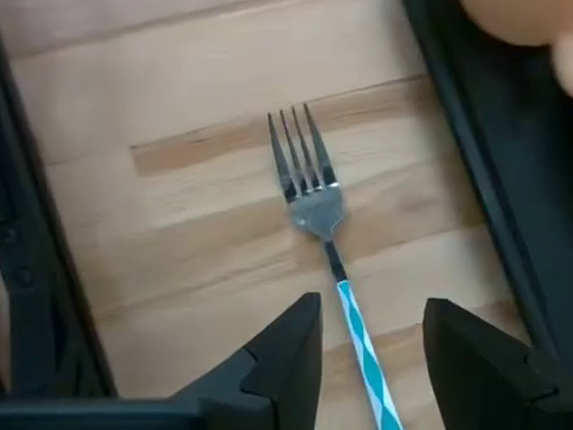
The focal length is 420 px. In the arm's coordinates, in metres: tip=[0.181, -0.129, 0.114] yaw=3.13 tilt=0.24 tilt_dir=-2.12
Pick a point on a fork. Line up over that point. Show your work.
Fork: at (313, 207)
Where the gripper would land: (327, 243)
Error right in the picture ≈ -0.007 m
Error up in the picture ≈ 0.019 m
Picture right, in the arm's axes = (cos(yaw), sin(yaw)) = (cos(3.13), sin(3.13)) = (-1.000, 0.012)
Picture up, in the arm's axes = (-sin(yaw), cos(yaw)) = (-0.012, -1.000)
Move = error right * picture right + error up * picture up = -0.007 * (-1.000, 0.012) + 0.019 * (-0.012, -1.000) = (0.007, -0.019) m
Target = tip + move = (0.181, -0.129) + (0.007, -0.019) = (0.188, -0.148) m
Length of the move = sqrt(0.007^2 + (-0.019)^2) = 0.02025 m
Lined up before the move (within 0.02 m)? 0.02025 >= 0.02, so no
